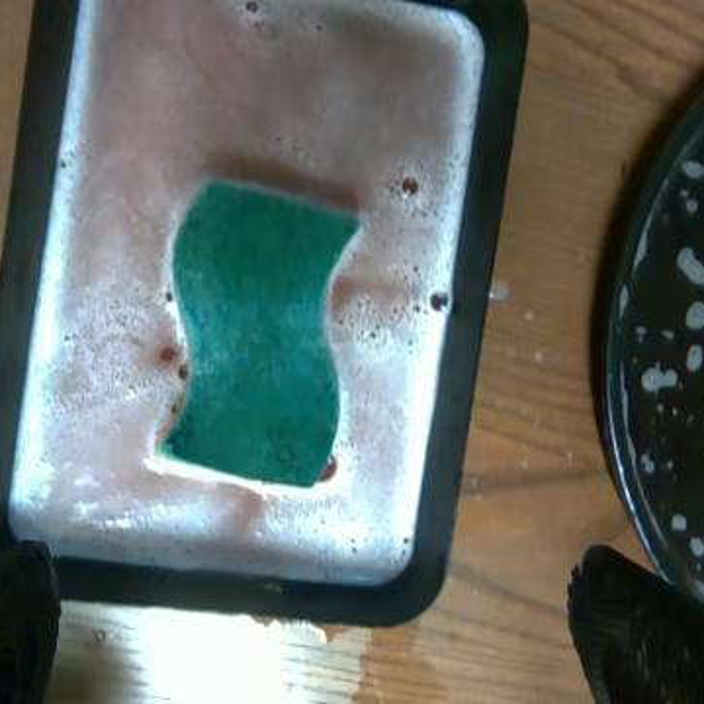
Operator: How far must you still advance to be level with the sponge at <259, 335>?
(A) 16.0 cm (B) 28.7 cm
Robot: A
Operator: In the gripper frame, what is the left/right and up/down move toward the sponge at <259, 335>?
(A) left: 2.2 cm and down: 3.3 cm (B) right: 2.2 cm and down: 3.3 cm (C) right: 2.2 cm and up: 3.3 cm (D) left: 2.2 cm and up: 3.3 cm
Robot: A
